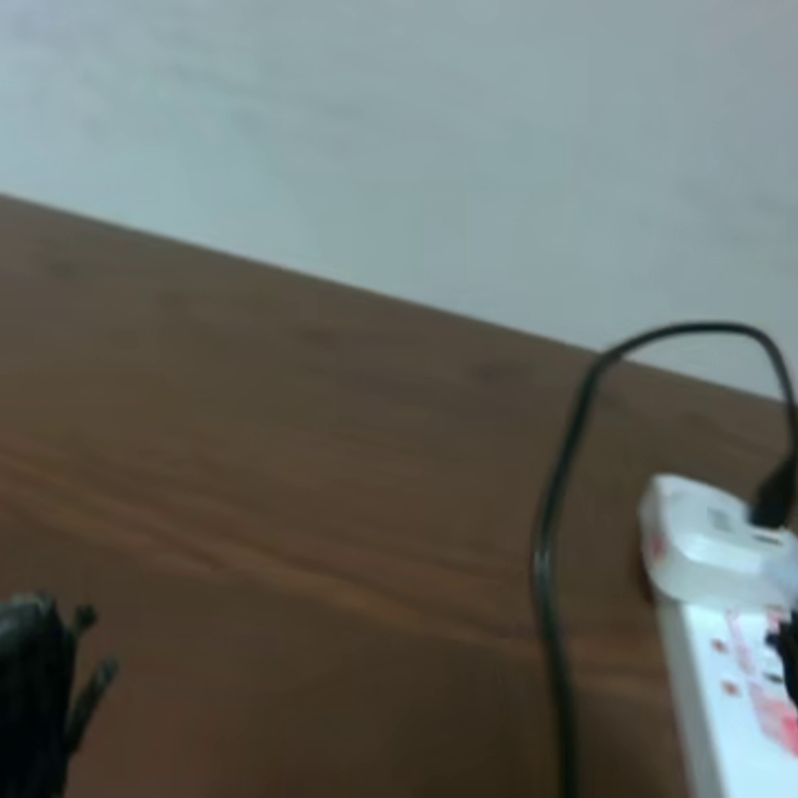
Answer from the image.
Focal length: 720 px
**In which lateral direction, left or right, does the white power strip at 737,566 sit relative to the gripper?**
right

**How far ahead of your fingertips is the white power strip at 737,566, counting only the way the gripper faces?**
approximately 185 mm

